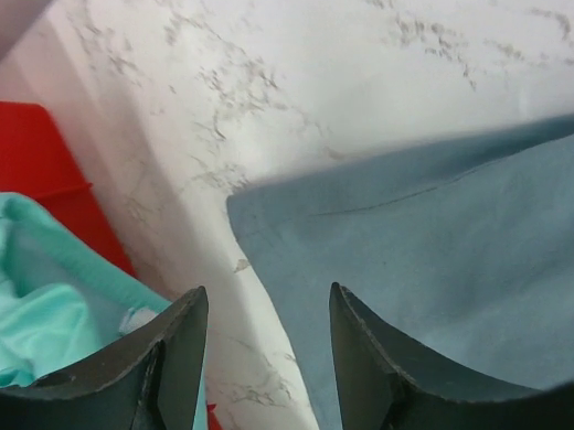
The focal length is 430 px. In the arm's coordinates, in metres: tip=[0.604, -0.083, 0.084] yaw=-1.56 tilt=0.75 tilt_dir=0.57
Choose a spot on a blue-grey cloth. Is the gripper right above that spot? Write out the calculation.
Blue-grey cloth: at (477, 242)
Going straight down, the gripper lands at: (326, 249)
Gap right in the image: about 0.064 m
Gap up in the image: about 0.010 m
Image right, in the arm's axes = (cos(yaw), sin(yaw)) = (cos(-1.56), sin(-1.56)) = (0.011, -1.000)
Image up, in the arm's axes = (-sin(yaw), cos(yaw)) = (1.000, 0.011)
Move = gap right * image right + gap up * image up = 0.064 * (0.011, -1.000) + 0.010 * (1.000, 0.011) = (0.011, -0.064) m
Goal = tip + move = (0.604, -0.083) + (0.011, -0.064) = (0.615, -0.147) m
Length of the move = sqrt(0.011^2 + (-0.064)^2) = 0.065 m
Lined up (within 0.02 m)? 0.065 >= 0.02, so no
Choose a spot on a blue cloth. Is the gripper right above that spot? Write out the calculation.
Blue cloth: at (11, 291)
Going straight down, the gripper lands at: (326, 249)
Gap right in the image: about -0.092 m
Gap up in the image: about -0.004 m
Image right, in the arm's axes = (cos(yaw), sin(yaw)) = (cos(-1.56), sin(-1.56)) = (0.011, -1.000)
Image up, in the arm's axes = (-sin(yaw), cos(yaw)) = (1.000, 0.011)
Move = gap right * image right + gap up * image up = -0.092 * (0.011, -1.000) + (-0.004) * (1.000, 0.011) = (-0.005, 0.092) m
Goal = tip + move = (0.604, -0.083) + (-0.005, 0.092) = (0.599, 0.009) m
Length of the move = sqrt((-0.005)^2 + 0.092^2) = 0.092 m
Lined up (within 0.02 m)? 0.092 >= 0.02, so no
